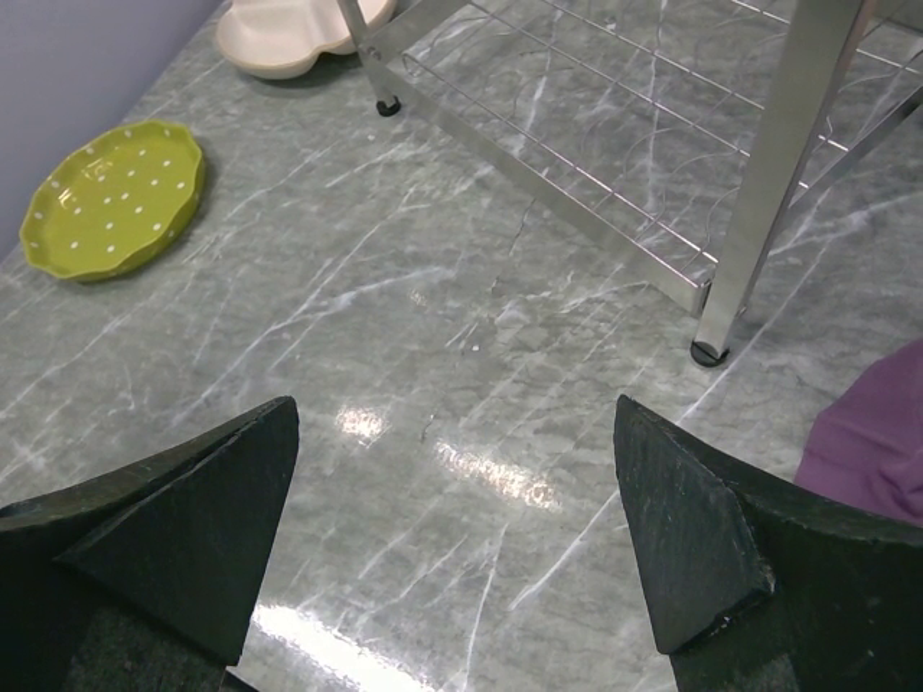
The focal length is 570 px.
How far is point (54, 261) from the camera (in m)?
0.542
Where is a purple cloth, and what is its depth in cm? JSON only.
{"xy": [863, 453], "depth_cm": 31.6}
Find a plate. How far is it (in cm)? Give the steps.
Pixel: (120, 198)
Edges: (27, 257), (201, 152)
Size in pixels = √((201 - 27)² + (257 - 152)²) = 203 px
Real size ≈ 19.2 cm
Depth = focal length × real size / size in pixels = 570 × 19.2 / 203 = 53.9 cm
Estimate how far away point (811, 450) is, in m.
0.329
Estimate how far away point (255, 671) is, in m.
0.347
